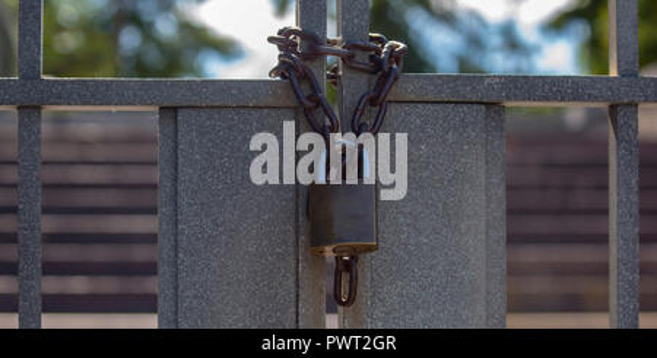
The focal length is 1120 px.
### Where along the depth axis is the vertical metal bar near (497, 219), counting from the camera? No need to be exact.
Its depth is about 38 inches.

### Estimate the distance between the camera and the metal chain near (348, 54). No need to be exact.
The depth is 36 inches.

### Now find how far the vertical metal bar near (497, 219) is from the metal chain near (348, 54). No need to be exact.
That's roughly 8 inches.

